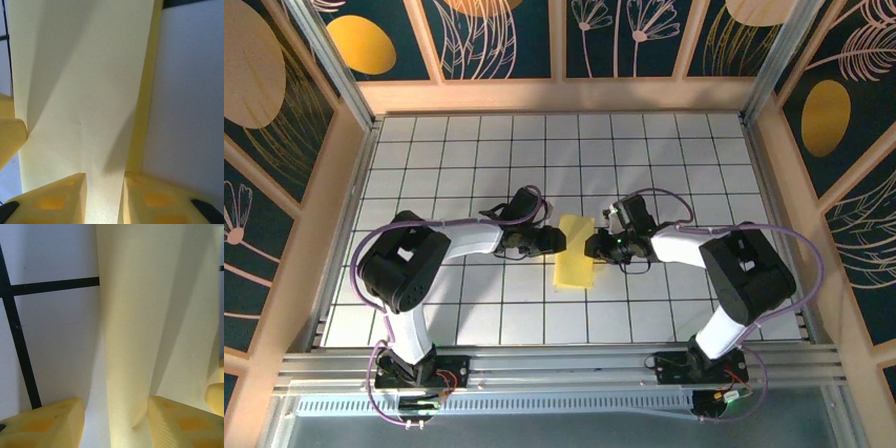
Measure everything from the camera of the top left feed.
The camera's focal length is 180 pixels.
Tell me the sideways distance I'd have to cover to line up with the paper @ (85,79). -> Best guess: 9 mm to the left.
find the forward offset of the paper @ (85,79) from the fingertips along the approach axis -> 32 mm from the fingertips.
